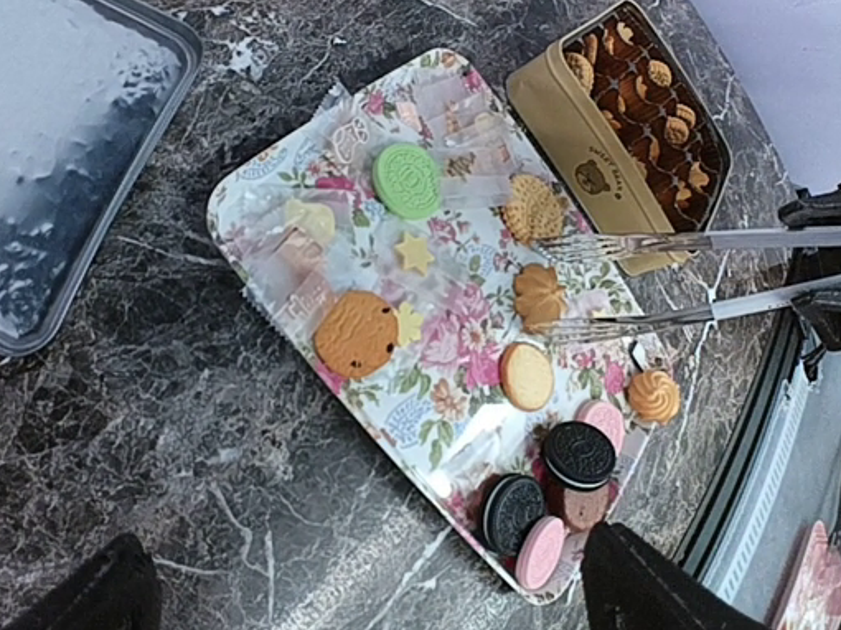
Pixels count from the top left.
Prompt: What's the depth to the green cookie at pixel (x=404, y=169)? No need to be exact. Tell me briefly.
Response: Somewhere near 31 cm.

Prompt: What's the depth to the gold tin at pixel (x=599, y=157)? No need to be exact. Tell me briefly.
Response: Somewhere near 36 cm.

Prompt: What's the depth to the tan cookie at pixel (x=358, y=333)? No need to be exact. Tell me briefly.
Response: Somewhere near 27 cm.

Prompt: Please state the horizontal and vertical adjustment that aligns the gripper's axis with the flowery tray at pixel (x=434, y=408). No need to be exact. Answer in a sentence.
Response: It's 4 cm right and 10 cm down in the gripper's frame.

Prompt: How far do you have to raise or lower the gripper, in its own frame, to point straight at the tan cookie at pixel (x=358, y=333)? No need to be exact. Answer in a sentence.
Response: The gripper's vertical error to the tan cookie at pixel (x=358, y=333), expressed in its own frame, is 5 cm down.

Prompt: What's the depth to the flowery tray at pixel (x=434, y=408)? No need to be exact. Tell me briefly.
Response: Somewhere near 29 cm.

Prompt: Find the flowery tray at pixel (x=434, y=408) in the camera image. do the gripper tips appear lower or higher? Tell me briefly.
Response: The gripper tips are lower in the camera image.

